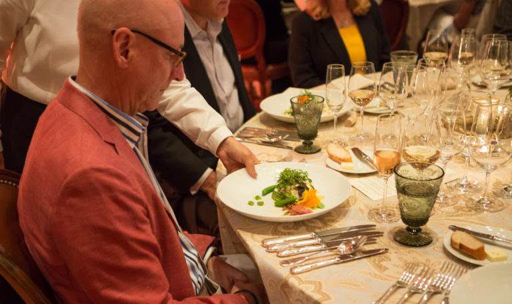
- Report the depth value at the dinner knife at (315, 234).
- 1.33 metres.
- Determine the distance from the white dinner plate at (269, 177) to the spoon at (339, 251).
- 0.37 metres.
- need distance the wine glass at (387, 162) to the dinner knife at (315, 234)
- 0.21 metres.
